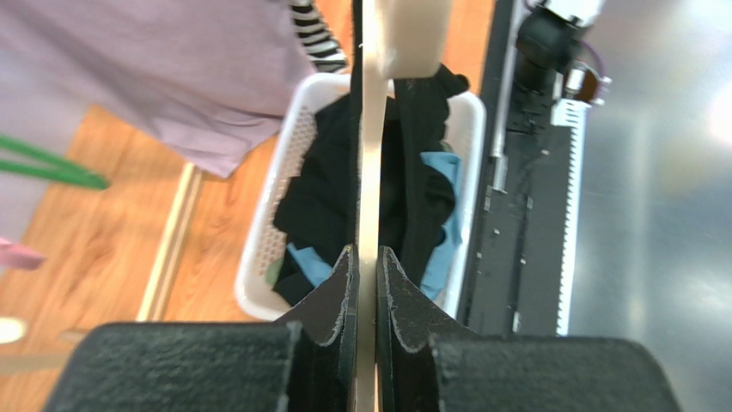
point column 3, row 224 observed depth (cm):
60
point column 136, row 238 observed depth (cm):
60
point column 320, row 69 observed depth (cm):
64
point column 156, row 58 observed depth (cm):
44
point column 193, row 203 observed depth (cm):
60
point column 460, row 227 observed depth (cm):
44
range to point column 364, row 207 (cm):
12
